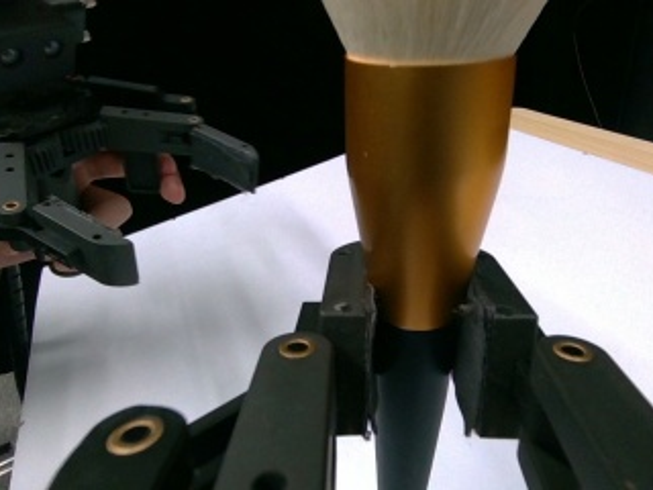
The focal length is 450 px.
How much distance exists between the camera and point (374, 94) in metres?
0.063

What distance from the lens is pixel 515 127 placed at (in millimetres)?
529

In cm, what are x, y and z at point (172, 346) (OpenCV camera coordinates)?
(-10.7, 7.1, 32.2)

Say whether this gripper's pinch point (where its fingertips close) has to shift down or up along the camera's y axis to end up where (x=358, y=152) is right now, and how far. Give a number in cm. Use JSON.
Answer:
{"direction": "up", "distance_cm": 2.1}

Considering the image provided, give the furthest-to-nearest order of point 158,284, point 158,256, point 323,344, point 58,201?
point 158,256
point 158,284
point 58,201
point 323,344

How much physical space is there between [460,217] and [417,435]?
0.053 meters

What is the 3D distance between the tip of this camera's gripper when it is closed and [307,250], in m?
0.270

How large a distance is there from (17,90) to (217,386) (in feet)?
0.617

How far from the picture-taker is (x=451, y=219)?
6.9 centimetres

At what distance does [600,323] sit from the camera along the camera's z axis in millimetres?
246

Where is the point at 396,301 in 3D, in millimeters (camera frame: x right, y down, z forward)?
(13, 10, 79)

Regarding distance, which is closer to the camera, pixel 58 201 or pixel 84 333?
pixel 58 201

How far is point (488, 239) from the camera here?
335 millimetres

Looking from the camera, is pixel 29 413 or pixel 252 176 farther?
pixel 29 413

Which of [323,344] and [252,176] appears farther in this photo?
[252,176]

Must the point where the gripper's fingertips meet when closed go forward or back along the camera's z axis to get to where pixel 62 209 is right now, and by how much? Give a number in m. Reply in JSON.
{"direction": "forward", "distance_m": 0.064}

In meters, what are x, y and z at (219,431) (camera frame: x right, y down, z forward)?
(-0.015, 0.027, 0.065)

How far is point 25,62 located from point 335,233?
0.785ft

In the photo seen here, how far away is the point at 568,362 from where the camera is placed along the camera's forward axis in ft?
0.203

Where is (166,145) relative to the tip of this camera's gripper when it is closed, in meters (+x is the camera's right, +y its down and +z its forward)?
(-0.100, -0.057, 0.123)

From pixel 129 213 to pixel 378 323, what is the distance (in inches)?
9.29

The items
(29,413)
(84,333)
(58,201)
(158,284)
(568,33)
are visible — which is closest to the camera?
(58,201)

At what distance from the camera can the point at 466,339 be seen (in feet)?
0.262

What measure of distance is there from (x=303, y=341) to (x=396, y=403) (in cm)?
3.3

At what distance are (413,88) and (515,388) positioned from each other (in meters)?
0.050

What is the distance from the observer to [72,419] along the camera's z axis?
0.288 meters

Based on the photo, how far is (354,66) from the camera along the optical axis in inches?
2.52
